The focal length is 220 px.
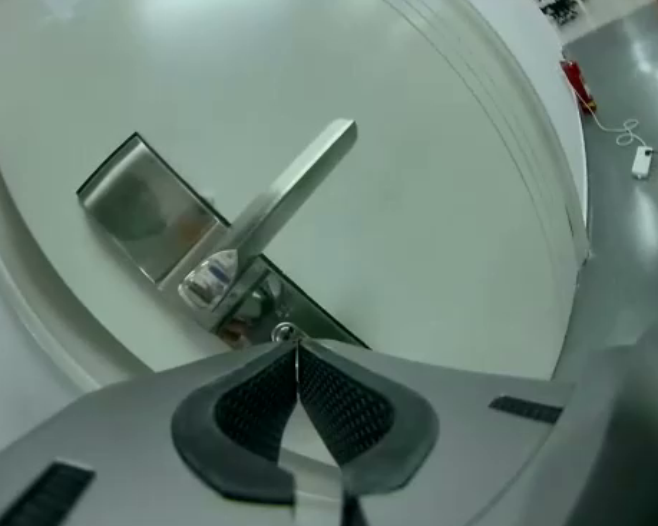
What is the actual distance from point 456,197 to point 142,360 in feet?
1.237

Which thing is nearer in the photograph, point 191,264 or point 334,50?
point 191,264

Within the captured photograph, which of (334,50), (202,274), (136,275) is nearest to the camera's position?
(202,274)

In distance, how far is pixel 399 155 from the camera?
219 mm

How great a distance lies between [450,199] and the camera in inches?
10.17

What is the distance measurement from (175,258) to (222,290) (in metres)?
0.062

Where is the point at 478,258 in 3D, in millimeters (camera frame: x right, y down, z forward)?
(214, -2, 288)

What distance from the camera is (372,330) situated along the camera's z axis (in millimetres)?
211

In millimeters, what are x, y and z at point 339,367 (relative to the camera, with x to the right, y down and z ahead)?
(5, 41, 82)

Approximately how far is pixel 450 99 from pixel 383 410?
408mm

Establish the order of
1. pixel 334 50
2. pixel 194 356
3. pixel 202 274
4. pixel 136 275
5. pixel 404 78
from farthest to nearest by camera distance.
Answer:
pixel 404 78 → pixel 334 50 → pixel 194 356 → pixel 136 275 → pixel 202 274

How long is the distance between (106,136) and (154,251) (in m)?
0.109

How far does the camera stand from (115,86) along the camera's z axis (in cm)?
9.4

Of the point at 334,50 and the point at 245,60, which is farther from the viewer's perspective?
the point at 334,50

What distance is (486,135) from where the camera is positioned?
314mm

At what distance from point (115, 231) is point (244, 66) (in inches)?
7.24

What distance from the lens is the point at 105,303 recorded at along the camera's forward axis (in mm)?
111

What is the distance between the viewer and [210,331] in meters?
0.142

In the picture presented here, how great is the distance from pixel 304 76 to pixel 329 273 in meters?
0.195

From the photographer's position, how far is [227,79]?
13.7 centimetres

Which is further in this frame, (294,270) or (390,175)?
(390,175)

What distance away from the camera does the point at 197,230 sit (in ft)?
0.437

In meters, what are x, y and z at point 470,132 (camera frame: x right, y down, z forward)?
(0.239, -0.201, 0.290)
